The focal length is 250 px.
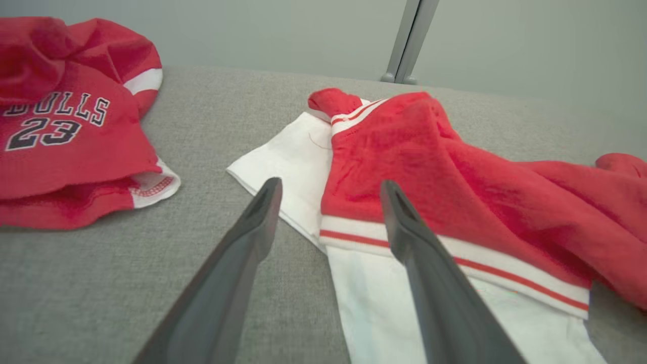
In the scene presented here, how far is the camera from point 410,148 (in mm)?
143

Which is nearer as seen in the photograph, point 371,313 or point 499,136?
point 371,313

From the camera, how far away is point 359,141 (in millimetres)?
169

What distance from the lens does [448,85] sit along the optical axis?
2.362 ft

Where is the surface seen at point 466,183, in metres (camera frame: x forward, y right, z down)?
(0.131, 0.077, 0.005)

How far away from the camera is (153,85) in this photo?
241 millimetres

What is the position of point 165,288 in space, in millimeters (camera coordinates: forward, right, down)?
(124, -81, 59)

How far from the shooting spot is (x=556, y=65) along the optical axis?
2.230 feet

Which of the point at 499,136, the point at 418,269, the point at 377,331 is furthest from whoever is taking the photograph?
the point at 499,136

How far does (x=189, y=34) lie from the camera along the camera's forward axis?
585mm

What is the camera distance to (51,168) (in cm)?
13.7

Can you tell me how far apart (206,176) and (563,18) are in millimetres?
906

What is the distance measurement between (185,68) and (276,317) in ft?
1.034

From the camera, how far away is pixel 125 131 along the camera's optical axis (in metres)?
0.184

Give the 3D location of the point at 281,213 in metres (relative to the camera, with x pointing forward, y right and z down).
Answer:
(0.159, -0.027, 0.025)

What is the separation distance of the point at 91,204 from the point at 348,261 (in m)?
0.151

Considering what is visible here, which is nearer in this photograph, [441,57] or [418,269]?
[418,269]

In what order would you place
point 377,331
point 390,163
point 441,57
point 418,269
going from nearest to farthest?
1. point 418,269
2. point 377,331
3. point 390,163
4. point 441,57

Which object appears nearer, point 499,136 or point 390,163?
point 390,163

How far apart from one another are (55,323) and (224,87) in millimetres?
237

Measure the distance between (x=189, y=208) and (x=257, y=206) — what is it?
93 millimetres

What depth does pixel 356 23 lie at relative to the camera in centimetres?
59.3

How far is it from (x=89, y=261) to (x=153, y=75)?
20.5 cm
